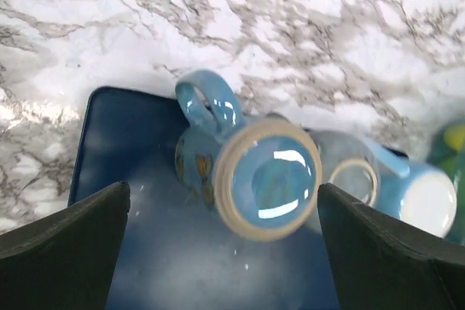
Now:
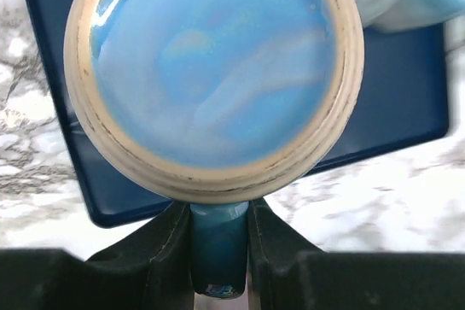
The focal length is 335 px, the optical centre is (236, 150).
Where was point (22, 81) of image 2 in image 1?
[44, 178]
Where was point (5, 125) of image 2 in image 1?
[9, 210]
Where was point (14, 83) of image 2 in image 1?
[37, 178]
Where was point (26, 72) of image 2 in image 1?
[51, 171]
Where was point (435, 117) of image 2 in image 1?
hidden
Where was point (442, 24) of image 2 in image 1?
hidden
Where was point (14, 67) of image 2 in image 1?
[43, 164]
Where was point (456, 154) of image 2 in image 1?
out of view
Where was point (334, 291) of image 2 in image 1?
on the gripper
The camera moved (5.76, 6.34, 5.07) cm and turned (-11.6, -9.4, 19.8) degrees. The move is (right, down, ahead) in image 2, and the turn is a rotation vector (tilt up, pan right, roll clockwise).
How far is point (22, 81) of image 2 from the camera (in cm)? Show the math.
Same point in image 1: (44, 178)
Lens distortion: small
Without the rotation = (44, 178) rotated by (11.6, 9.4, -19.8) degrees = (120, 161)
Shift in x = 120 - 22 = 98 px
Pixels from centre = 120 - 236 = -116 px
Depth = (focal length · move right - pixels from centre · move ahead) / shift = (335 · 5.76 - (-116) · 5.07) / 98 = (1929.6 - (-588.12)) / 98 = 2517.72 / 98 = 25.7 cm
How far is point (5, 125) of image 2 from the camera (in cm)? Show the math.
Same point in image 1: (9, 210)
Lens distortion: small
Without the rotation = (9, 210) rotated by (11.6, 9.4, -19.8) degrees = (105, 197)
Shift in x = 105 - 5 = 100 px
Pixels from centre = 105 - 236 = -131 px
Depth = (focal length · move right - pixels from centre · move ahead) / shift = (335 · 5.76 - (-131) · 5.07) / 100 = (1929.6 - (-664.17)) / 100 = 2593.77 / 100 = 25.9 cm
